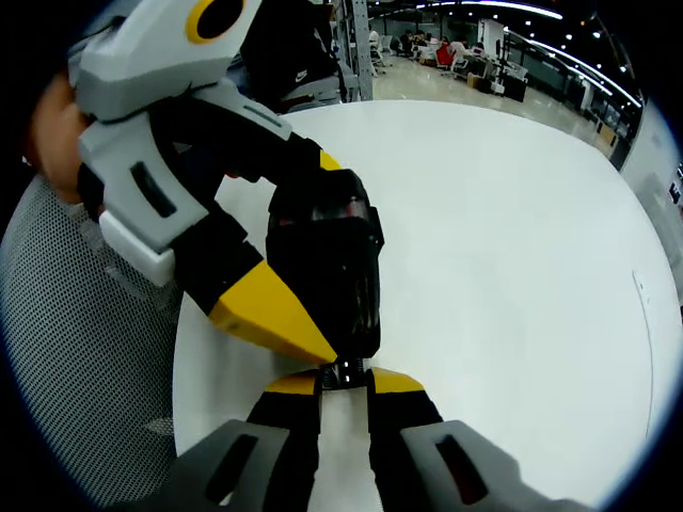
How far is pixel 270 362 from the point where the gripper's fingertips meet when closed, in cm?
5.5

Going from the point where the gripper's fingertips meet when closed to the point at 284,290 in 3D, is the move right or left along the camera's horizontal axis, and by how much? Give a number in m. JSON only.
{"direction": "left", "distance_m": 0.024}

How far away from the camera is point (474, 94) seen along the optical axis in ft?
8.183

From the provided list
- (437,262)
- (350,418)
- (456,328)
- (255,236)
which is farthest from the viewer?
(255,236)

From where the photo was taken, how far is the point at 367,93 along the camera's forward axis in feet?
2.293

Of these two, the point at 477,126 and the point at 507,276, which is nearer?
the point at 507,276

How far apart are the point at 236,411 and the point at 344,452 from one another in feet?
0.250

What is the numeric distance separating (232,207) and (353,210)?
0.191 metres

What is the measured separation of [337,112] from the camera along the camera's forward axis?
33.1 cm

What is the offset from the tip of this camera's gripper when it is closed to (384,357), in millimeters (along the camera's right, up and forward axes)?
(20, 3, 5)

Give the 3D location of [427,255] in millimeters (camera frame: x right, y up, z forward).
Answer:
(63, 7, 166)

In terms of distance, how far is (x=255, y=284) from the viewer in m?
0.066

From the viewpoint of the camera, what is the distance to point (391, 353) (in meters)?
0.131

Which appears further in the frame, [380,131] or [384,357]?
[380,131]

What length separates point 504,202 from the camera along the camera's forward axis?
19.0cm

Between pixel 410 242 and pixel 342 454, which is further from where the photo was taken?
pixel 410 242

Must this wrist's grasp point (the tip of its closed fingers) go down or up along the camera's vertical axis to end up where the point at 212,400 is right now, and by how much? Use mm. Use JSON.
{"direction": "down", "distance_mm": 36}

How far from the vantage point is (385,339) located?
0.136 m

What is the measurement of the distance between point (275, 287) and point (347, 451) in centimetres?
11.1

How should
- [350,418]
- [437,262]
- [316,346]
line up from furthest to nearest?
1. [437,262]
2. [350,418]
3. [316,346]

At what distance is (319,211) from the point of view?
0.085 m

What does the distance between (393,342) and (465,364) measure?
52 millimetres

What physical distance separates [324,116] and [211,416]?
423 mm

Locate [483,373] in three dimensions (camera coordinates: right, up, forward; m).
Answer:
(0.091, -0.072, 0.115)

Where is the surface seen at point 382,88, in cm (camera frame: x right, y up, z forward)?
(55.2, 261.0, 256.1)

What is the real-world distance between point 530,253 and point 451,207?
90mm

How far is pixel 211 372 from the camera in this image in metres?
0.131
